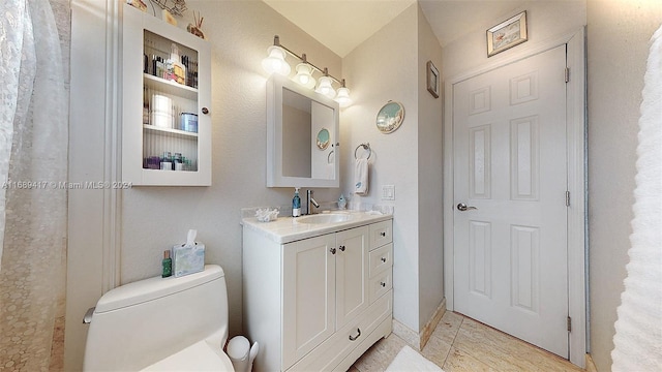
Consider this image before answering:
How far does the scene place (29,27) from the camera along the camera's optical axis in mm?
640

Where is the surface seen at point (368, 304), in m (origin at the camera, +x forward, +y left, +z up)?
(1.28, -0.24, -0.76)

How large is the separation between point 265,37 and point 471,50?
5.39ft

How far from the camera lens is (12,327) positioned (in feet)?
2.17

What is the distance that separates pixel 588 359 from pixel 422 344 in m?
0.91

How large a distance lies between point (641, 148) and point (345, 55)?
1.91 metres

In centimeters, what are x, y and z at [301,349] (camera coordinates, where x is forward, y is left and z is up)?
(93, 14, -76)

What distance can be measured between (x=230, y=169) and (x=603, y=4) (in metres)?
2.13

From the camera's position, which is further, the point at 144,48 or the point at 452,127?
the point at 452,127

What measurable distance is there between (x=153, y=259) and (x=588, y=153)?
97.3 inches

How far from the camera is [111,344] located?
73 cm

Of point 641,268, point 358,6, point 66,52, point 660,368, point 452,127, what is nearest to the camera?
point 660,368

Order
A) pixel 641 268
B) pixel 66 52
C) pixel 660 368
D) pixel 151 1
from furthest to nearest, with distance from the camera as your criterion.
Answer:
pixel 151 1 → pixel 66 52 → pixel 641 268 → pixel 660 368

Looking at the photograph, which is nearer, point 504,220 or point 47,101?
point 47,101

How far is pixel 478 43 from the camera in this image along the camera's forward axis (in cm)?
162

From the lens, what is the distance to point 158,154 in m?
0.97

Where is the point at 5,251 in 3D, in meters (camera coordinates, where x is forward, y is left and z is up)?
(0.65, 1.05, -0.21)

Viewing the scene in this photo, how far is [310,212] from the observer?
5.22 feet

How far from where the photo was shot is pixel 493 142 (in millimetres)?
1547

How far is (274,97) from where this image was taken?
1.34 meters

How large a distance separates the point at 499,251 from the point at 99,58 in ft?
8.45

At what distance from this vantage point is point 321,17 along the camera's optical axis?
60.1 inches

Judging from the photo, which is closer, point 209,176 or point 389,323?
point 209,176
